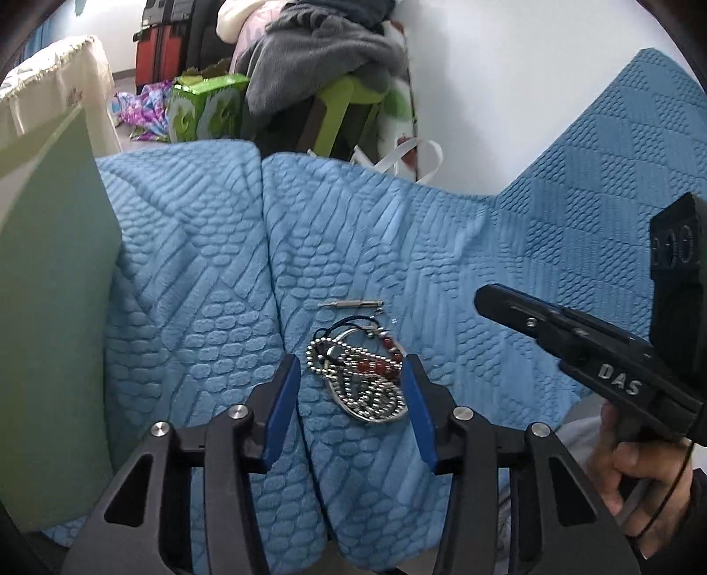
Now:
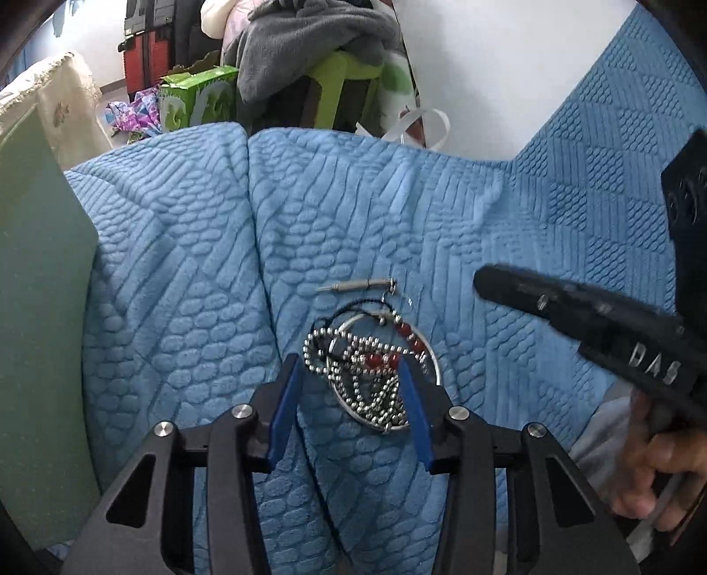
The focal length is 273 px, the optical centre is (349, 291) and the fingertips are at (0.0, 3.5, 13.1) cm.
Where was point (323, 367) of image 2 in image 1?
[322, 368]
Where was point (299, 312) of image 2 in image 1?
[304, 322]
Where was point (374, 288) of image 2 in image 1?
[365, 307]
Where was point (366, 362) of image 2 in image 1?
[357, 367]
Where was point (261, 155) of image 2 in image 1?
[274, 179]
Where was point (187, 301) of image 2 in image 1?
[209, 305]
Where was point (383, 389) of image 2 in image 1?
[369, 389]
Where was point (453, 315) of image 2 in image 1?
[429, 334]
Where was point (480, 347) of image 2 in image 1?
[451, 362]
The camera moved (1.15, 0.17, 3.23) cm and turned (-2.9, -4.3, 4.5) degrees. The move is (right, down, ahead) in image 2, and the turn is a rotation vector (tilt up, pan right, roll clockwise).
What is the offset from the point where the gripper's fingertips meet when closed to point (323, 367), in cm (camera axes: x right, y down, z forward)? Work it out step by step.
Match in image 1: (322, 368)
Lens distortion: small
Without the rotation = (322, 368) rotated by (2.9, 4.3, -4.5) degrees = (348, 354)
Disparity in x = 348 - 323 = 25 px
Pixels from centre = 348 - 349 = -1 px
Depth = (focal length * move right - pixels from centre * move ahead) / disparity = (273 * 1.15 - (-1) * 3.23) / 25 = (313.95 - (-3.23)) / 25 = 317.18 / 25 = 12.7 cm
Right of the camera = (x - centre x) * depth / focal length = (323 - 349) * 12.7 / 273 = -1.2 cm
Down from the camera = (y - centre y) * depth / focal length = (367 - 291) * 12.7 / 273 = 3.5 cm
Offset = (right, down, depth) - fingertips = (-1.2, 3.5, 12.7) - (0.0, 3.5, 13.1) = (-1.2, 0.0, -0.4) cm
Would the fingertips close on that exact spot? yes
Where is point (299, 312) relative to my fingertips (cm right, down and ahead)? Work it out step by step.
Match in image 1: (304, 322)
Lens distortion: small
Without the rotation = (304, 322) rotated by (2.9, 4.3, -4.5) degrees = (327, 310)
Disparity in x = 327 - 299 = 28 px
Pixels from centre = 327 - 349 = -22 px
Depth = (focal length * move right - pixels from centre * move ahead) / disparity = (273 * 1.15 - (-22) * 3.23) / 28 = (313.95 - (-71.06)) / 28 = 385.01 / 28 = 13.8 cm
Right of the camera = (x - centre x) * depth / focal length = (299 - 349) * 13.8 / 273 = -2.5 cm
Down from the camera = (y - centre y) * depth / focal length = (312 - 291) * 13.8 / 273 = 1.1 cm
Offset = (right, down, depth) - fingertips = (-2.5, 1.1, 13.8) - (0.0, 3.5, 13.1) = (-2.5, -2.4, 0.7) cm
Would the fingertips close on that exact spot? no
